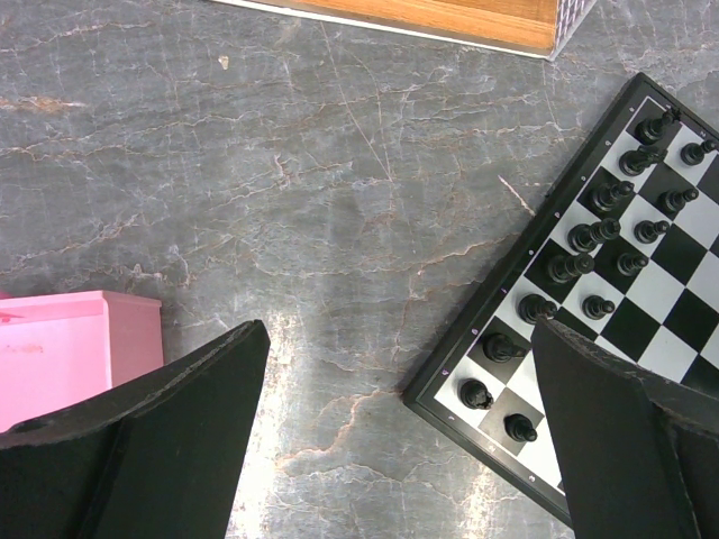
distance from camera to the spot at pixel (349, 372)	0.313 meters
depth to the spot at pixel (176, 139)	0.328 meters
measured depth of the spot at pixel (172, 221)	0.322 meters
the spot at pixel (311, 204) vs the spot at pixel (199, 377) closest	the spot at pixel (199, 377)
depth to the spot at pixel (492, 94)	0.335 meters
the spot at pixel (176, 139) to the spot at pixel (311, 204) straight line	0.097 meters
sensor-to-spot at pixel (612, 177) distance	0.311 meters
